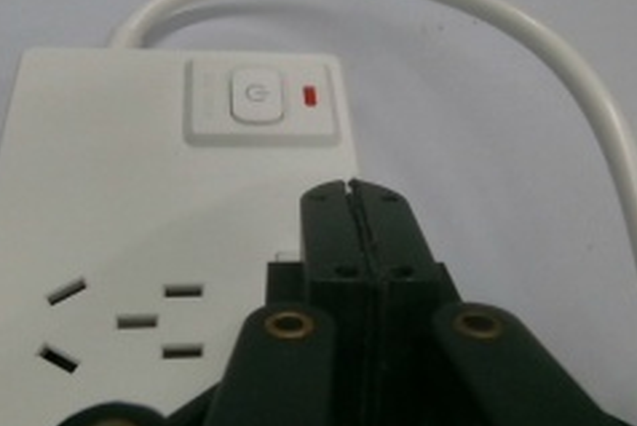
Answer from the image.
If the photo is revealed on screen with an upward wipe, which of the white plastic power strip or the switch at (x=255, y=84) shows up first?
A) the white plastic power strip
B) the switch
Answer:
A
Pulling the white plastic power strip to centre it in the picture: is the trailing edge its right or left side?
A) right
B) left
Answer:
B
To approach the white plastic power strip, should a gripper at the image's centre head left or right in the picture?
A) right
B) left
Answer:
B
